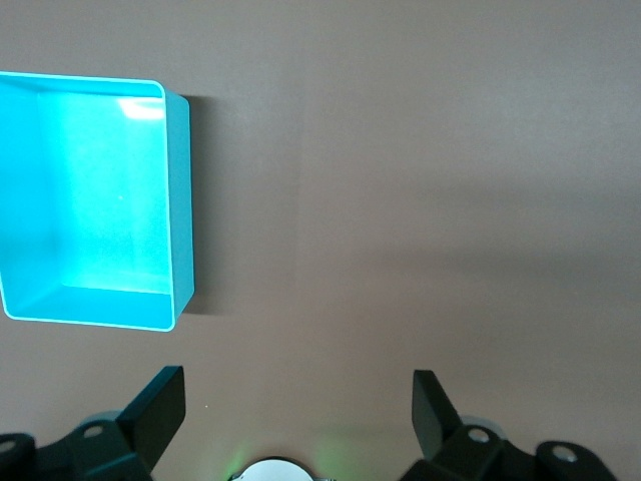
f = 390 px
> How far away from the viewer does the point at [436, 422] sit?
117 millimeters
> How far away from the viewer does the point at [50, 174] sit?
583 millimeters
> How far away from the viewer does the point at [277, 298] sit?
618 millimeters
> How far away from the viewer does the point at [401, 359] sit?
637 millimeters
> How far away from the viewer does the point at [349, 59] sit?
525 millimeters
